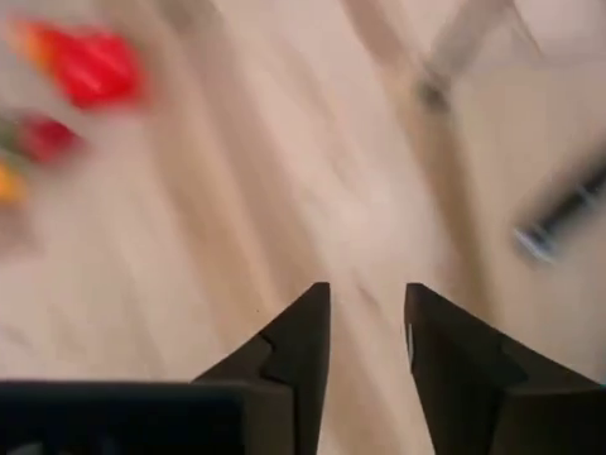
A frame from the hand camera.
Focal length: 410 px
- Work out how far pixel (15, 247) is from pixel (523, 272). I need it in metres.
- 0.328 m
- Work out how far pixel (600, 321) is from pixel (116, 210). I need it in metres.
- 0.320 m
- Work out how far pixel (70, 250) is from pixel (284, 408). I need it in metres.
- 0.279 m
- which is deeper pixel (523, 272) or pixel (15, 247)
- pixel (15, 247)
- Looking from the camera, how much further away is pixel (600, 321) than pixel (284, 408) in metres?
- 0.185 m
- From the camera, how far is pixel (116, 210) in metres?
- 0.288 m
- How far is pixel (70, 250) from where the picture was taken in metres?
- 0.284 m
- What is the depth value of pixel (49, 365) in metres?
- 0.274 m
